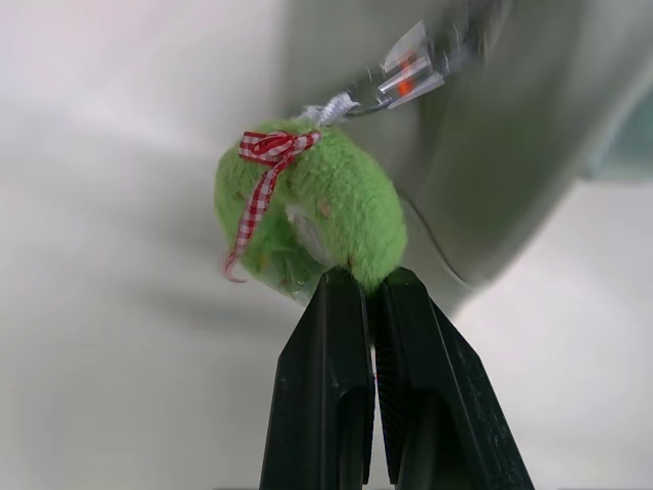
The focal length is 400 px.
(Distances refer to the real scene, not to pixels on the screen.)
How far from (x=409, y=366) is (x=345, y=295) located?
0.02 meters

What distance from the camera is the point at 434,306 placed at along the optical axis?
0.247 ft

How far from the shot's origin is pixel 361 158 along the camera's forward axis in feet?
0.30

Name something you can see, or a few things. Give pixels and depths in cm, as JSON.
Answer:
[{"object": "green plush keychain", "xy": [316, 210], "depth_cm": 9.0}]

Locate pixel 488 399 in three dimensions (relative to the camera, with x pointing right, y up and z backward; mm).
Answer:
(24, -23, -60)

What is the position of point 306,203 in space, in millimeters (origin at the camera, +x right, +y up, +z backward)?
(-4, 10, -92)

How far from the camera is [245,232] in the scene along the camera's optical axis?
106 millimetres

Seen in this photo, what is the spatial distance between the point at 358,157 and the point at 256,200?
0.03 metres

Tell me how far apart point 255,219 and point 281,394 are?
0.171 feet

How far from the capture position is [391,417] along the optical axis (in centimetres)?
6.9

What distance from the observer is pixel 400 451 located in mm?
67

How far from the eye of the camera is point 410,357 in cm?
6.4

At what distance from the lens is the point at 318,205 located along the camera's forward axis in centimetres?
8.9

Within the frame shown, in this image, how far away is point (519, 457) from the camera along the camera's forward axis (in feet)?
0.18
